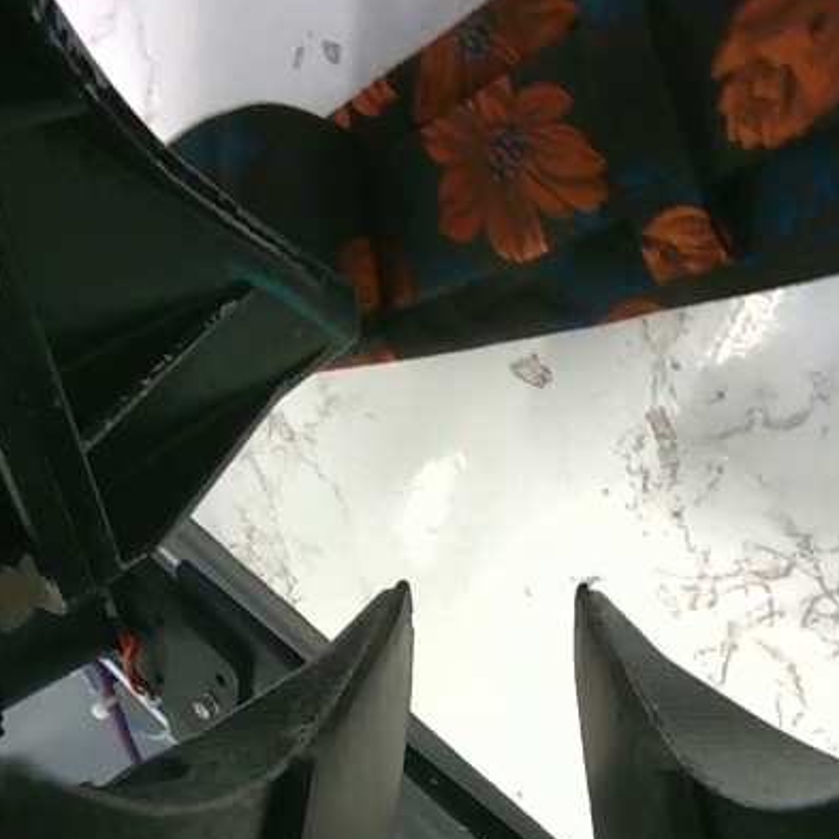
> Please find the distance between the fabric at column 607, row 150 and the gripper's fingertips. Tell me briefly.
Looks like 8 cm.
